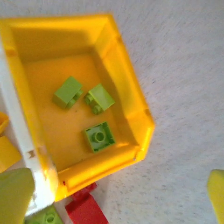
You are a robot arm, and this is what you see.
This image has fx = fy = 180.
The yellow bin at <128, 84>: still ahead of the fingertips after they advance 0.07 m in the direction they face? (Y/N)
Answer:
Y
